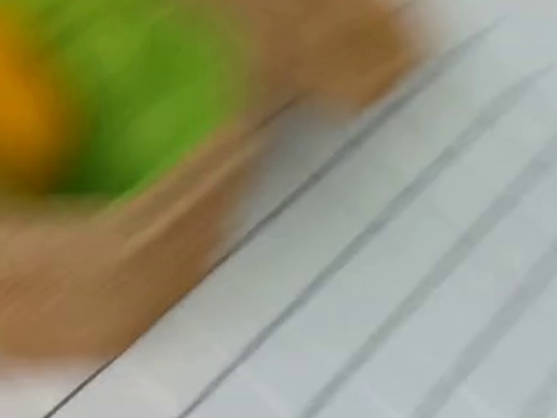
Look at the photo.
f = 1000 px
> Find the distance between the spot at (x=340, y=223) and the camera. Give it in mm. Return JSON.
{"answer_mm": 621}
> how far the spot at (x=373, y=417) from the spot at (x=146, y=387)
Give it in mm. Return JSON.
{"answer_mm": 126}
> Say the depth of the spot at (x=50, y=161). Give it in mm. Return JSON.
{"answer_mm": 553}
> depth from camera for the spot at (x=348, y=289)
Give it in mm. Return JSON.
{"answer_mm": 596}
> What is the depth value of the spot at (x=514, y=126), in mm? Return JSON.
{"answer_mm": 659}
